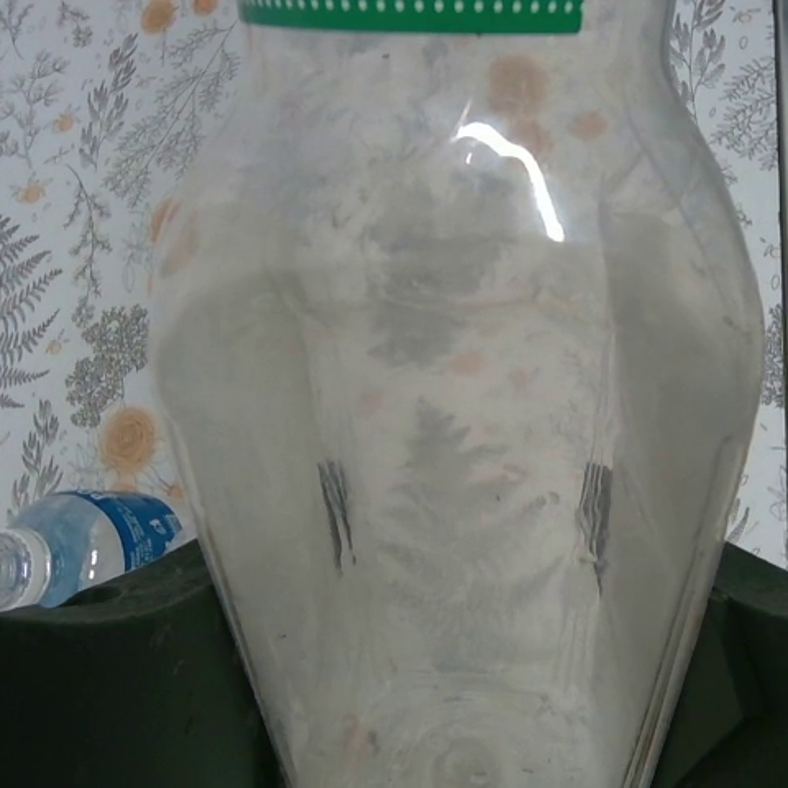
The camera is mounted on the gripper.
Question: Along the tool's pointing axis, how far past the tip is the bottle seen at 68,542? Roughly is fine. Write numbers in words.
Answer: three centimetres

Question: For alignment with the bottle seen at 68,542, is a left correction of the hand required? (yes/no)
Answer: yes

